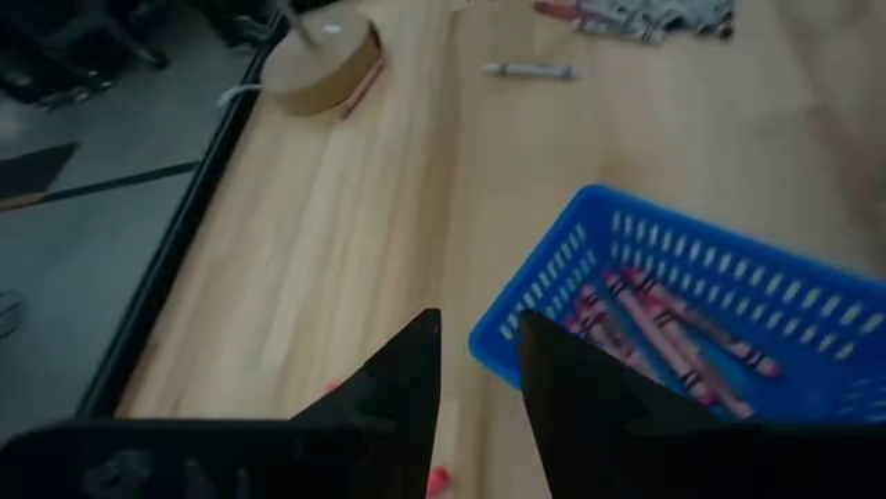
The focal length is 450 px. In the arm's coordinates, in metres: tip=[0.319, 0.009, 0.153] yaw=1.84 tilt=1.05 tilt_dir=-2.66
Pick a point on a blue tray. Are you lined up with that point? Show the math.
Blue tray: pixel (805, 309)
Spot straight below the gripper: (572, 471)
Gap right in the image ~ 0.115 m
Gap up in the image ~ 0.049 m
Image right, in the arm's axes = (cos(yaw), sin(yaw)) = (cos(1.84), sin(1.84)) = (-0.266, 0.964)
Image up, in the arm's axes = (-sin(yaw), cos(yaw)) = (-0.964, -0.266)
Move = gap right * image right + gap up * image up = 0.115 * (-0.266, 0.964) + 0.049 * (-0.964, -0.266) = (-0.078, 0.098) m
Target = tip + move = (0.319, 0.009) + (-0.078, 0.098) = (0.241, 0.107) m
Distance to move = sqrt((-0.078)**2 + 0.098**2) = 0.125 m
Lined up (within 0.02 m)? 0.125 >= 0.02, so no
